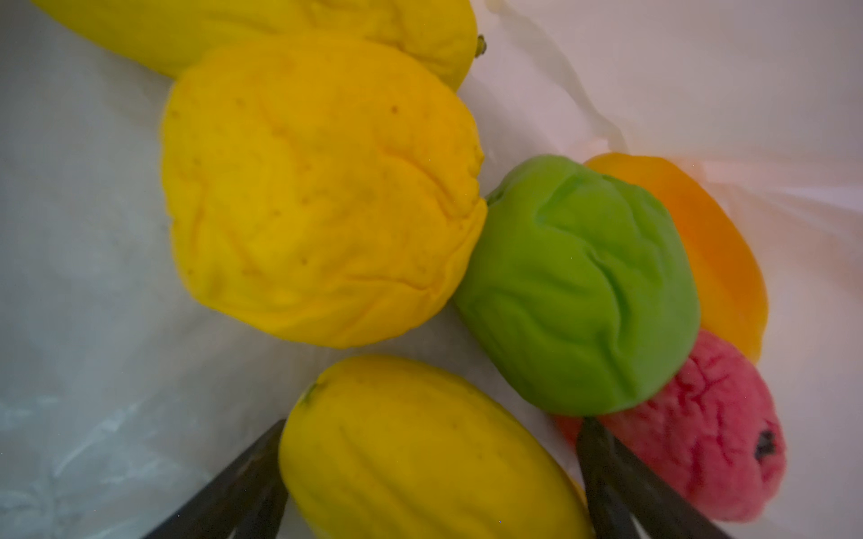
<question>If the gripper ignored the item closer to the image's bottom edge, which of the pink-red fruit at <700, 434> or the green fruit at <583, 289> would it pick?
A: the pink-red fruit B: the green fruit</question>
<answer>B</answer>
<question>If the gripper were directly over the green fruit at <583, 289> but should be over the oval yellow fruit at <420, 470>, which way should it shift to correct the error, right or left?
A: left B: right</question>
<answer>A</answer>
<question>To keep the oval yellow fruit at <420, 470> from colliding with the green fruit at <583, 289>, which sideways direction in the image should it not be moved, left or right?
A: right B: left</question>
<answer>A</answer>
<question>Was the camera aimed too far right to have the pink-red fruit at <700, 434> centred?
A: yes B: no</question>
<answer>B</answer>
